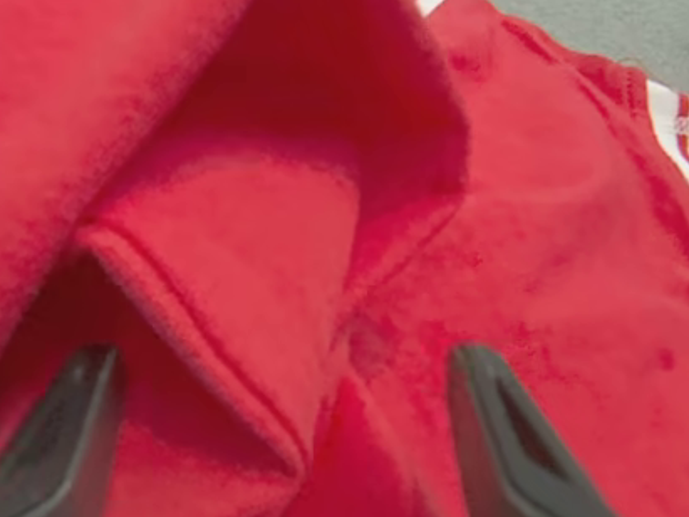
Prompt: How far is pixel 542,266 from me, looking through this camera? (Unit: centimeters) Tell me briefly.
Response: Roughly 17.5 cm.

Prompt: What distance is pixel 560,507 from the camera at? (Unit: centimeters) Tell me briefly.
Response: 7.8 cm or so.

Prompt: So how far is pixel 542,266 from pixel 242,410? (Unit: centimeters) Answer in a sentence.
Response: They're about 10.0 cm apart.

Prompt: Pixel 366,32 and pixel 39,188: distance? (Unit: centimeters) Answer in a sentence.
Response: They're about 5.3 cm apart.

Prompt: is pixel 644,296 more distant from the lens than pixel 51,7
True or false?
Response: true

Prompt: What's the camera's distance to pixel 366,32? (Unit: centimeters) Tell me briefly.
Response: Estimated at 11.5 cm.

